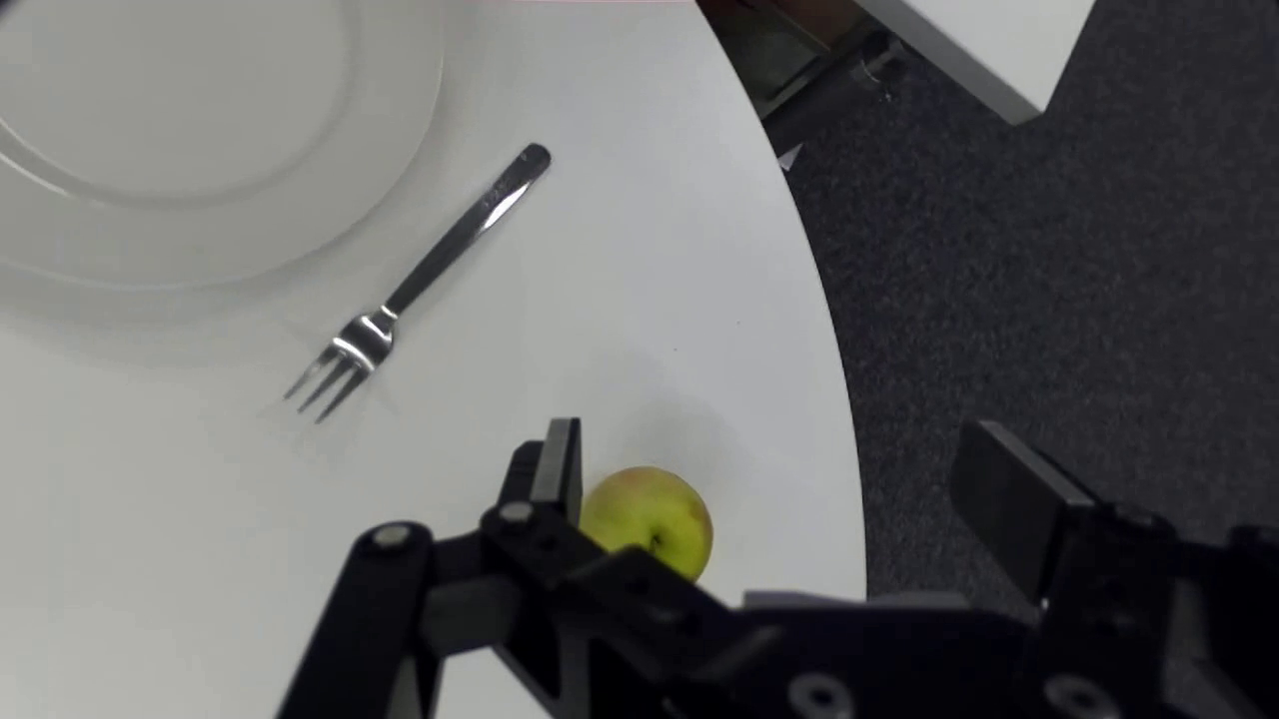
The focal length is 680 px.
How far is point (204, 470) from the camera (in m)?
0.33
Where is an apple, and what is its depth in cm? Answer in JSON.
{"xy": [641, 510], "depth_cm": 33.3}
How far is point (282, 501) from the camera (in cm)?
33.9
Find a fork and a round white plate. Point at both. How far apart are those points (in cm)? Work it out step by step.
Fork: at (362, 346), depth ≈ 34.9 cm
Round white plate: at (215, 121), depth ≈ 32.8 cm
Offset in the image plane ≈ 12.4 cm
Depth offset = 34.9 - 32.8 = 2.1 cm
Straight-line distance = sqrt(offset in the image plane^2 + depth offset^2) = sqrt(12.4^2 + 2.1^2) = 12.6 cm
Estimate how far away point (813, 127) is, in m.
0.57
